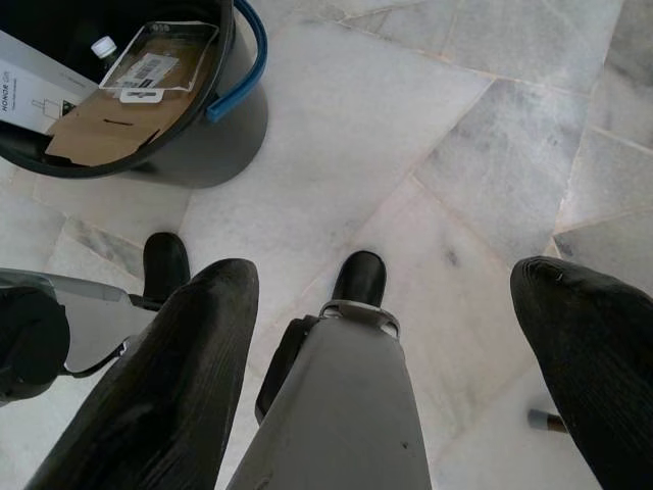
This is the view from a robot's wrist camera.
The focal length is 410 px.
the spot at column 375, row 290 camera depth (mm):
585
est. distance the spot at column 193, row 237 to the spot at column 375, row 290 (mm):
301
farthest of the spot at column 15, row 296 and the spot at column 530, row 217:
spot at column 530, row 217
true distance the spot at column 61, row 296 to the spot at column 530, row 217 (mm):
605
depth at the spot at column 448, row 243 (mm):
631
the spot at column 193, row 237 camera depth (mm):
660
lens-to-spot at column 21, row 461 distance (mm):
704
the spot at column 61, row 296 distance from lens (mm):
349
